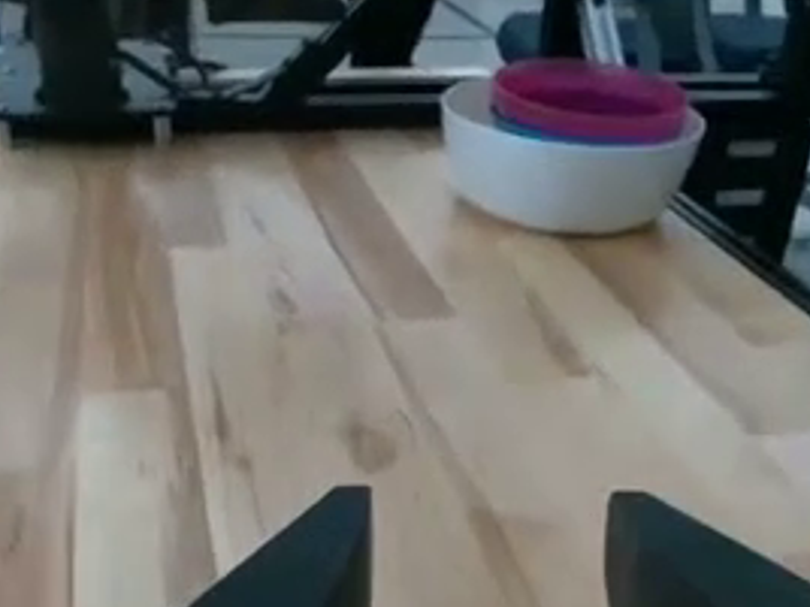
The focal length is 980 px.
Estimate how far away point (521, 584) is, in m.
0.313
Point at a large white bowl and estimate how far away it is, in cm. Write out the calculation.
Location: (566, 188)
Endpoints: (444, 144), (680, 181)
Size in the image = √((680 − 444)² + (181 − 144)²) = 239 px
Physical size ≈ 14.2 cm
Depth = focal length × physical size ÷ size in the image = 980 × 14.2 ÷ 239 = 58.2 cm
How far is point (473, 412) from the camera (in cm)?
39.7
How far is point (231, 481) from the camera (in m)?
0.350
